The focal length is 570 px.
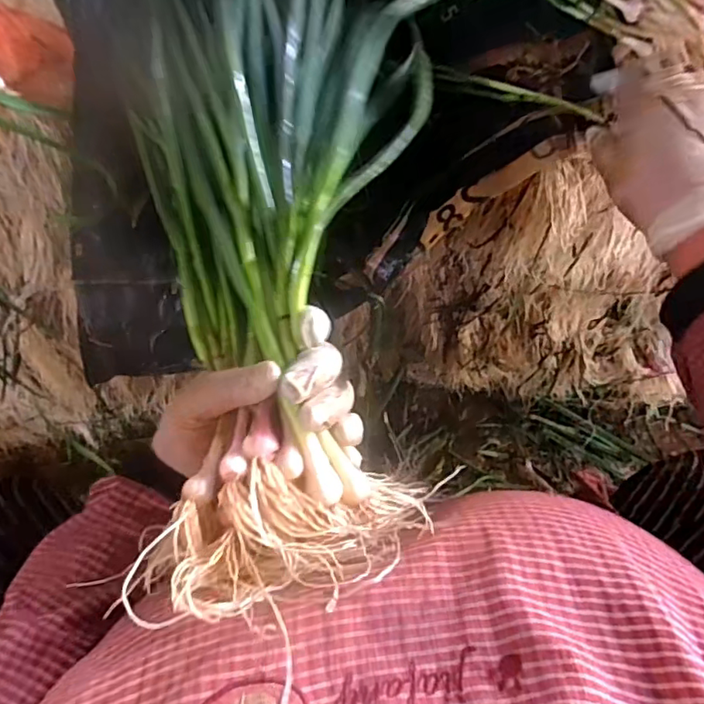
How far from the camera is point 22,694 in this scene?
26.1cm

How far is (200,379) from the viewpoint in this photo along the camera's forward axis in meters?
0.30

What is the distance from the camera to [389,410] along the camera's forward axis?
86.7 centimetres

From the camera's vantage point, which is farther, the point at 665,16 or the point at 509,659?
the point at 665,16

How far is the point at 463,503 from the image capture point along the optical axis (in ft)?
1.00

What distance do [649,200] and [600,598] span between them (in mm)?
264

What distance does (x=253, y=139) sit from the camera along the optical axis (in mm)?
341

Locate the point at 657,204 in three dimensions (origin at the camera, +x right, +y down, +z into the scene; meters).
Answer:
(0.198, -0.095, 0.381)

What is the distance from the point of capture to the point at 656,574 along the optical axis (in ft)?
0.86

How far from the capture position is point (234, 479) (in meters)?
0.27

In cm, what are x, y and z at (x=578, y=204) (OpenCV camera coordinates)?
(18.8, -12.2, 48.5)

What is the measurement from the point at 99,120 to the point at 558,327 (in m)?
0.54

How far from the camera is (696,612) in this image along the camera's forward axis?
0.810 feet

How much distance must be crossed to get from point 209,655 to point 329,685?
0.05 meters

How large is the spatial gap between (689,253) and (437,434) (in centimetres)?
53.5

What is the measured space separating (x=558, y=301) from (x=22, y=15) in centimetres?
59.4

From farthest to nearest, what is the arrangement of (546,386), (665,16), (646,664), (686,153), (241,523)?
(546,386)
(665,16)
(686,153)
(241,523)
(646,664)

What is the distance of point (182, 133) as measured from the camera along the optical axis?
37.2 centimetres

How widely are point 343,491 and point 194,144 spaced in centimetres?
23.9

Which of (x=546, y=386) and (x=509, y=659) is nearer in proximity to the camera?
(x=509, y=659)

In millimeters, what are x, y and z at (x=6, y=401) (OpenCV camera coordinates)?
(-428, 63, 686)

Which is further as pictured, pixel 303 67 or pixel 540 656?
pixel 303 67

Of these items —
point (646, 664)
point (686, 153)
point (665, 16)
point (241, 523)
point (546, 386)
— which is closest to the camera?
point (646, 664)
